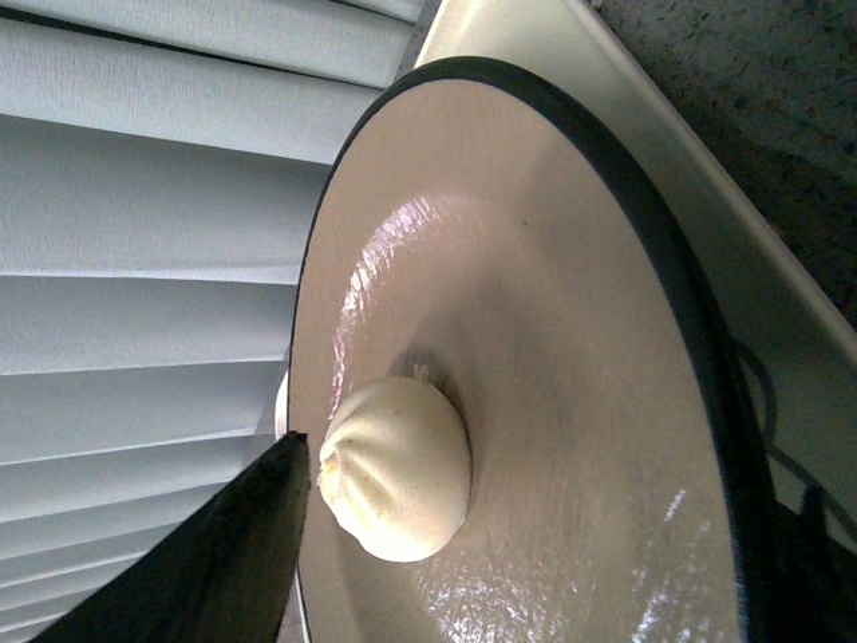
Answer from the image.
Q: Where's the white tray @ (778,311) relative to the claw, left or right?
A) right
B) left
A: A
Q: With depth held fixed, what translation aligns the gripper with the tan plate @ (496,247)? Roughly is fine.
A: Right 0.01 m, up 0.02 m
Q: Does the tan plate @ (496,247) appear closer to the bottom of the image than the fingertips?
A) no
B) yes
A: A
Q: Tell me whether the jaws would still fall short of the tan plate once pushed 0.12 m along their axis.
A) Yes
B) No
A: B
